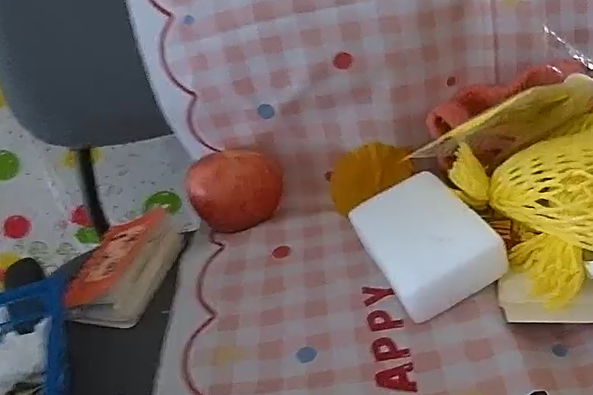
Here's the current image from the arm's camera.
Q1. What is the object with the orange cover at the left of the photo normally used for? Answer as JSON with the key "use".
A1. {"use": "reading"}

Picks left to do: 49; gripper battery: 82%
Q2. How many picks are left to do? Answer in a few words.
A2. 49 picks

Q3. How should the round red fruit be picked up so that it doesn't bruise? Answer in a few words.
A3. Grip it gently around its sides

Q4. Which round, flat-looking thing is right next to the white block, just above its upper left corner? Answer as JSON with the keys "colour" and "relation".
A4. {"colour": "orange-yellow", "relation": "next to the white block"}

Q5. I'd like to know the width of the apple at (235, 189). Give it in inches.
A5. 3.2

